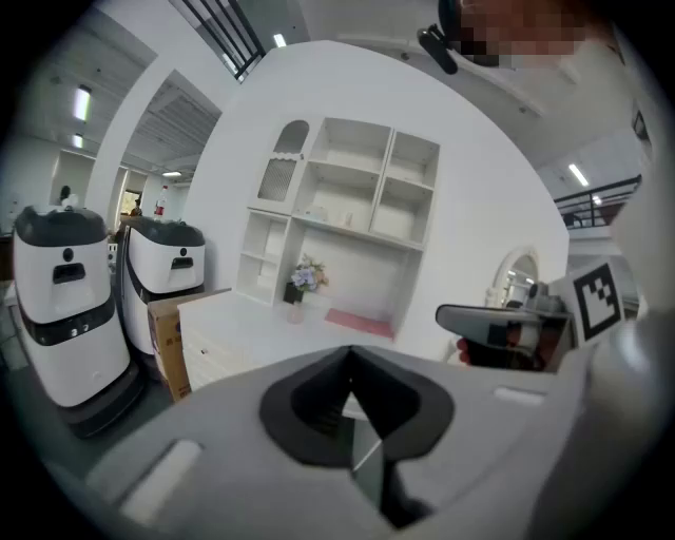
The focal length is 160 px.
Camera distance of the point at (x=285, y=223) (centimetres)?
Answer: approximately 104.1 centimetres
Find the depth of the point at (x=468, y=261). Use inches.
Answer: approximately 36.4 inches
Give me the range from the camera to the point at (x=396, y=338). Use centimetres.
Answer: approximately 79.6 centimetres
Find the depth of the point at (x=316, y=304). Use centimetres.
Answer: approximately 105.2 centimetres
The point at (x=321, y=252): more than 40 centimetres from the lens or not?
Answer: yep
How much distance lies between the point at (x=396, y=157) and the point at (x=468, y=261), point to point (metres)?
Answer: approximately 0.862 metres
